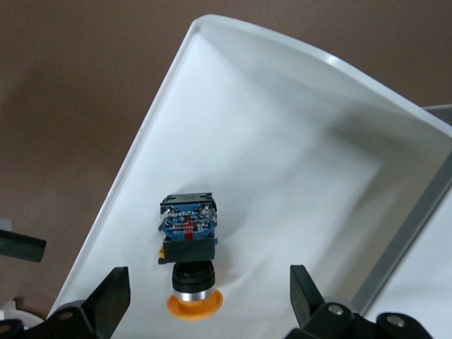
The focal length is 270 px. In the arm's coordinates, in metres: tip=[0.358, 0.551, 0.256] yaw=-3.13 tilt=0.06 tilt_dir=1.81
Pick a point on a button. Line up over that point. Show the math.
Button: at (188, 244)
Where the gripper would land: (210, 260)
Offset right in the image ≈ -0.014 m
Offset up in the image ≈ 0.012 m
Image right, in the arm's axes = (cos(yaw), sin(yaw)) = (cos(-3.13), sin(-3.13)) = (-1.000, -0.012)
Image up, in the arm's axes = (-sin(yaw), cos(yaw)) = (0.012, -1.000)
Move = offset right · image right + offset up · image up = -0.014 · (-1.000, -0.012) + 0.012 · (0.012, -1.000) = (0.014, -0.012) m
New position = tip + move = (0.358, 0.551) + (0.014, -0.012) = (0.372, 0.539) m
Length of the move = √(0.014² + (-0.012)²) = 0.018 m
Lined up before moving (within 0.02 m)? 0.018 < 0.02, so yes
